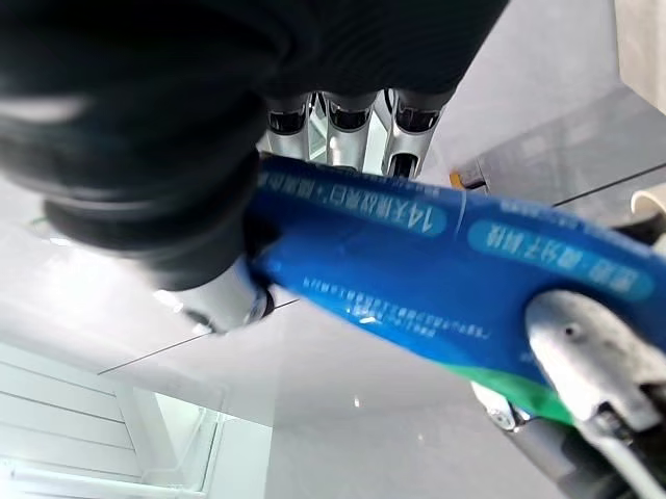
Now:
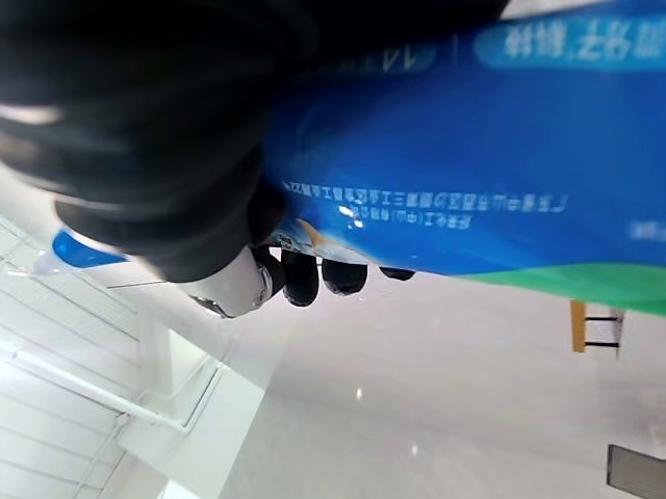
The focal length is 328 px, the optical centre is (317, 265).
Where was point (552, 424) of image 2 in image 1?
hidden
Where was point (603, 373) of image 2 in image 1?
hidden
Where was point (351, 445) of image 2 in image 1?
[365, 447]
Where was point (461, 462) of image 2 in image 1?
[459, 425]
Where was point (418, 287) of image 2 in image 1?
hidden
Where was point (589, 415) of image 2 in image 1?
hidden
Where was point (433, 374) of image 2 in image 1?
[417, 357]
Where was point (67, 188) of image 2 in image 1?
on the gripper
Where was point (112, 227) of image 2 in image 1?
on the gripper
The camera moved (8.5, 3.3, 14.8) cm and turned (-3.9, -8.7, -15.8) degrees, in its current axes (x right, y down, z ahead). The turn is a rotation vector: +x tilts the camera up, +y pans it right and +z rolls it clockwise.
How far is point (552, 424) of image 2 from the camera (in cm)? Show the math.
Match in image 1: hidden, so can't triangulate
Estimated depth ~ 88.6 cm
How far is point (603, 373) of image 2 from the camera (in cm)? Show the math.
Match in image 1: hidden, so can't triangulate
Estimated depth ~ 64.9 cm
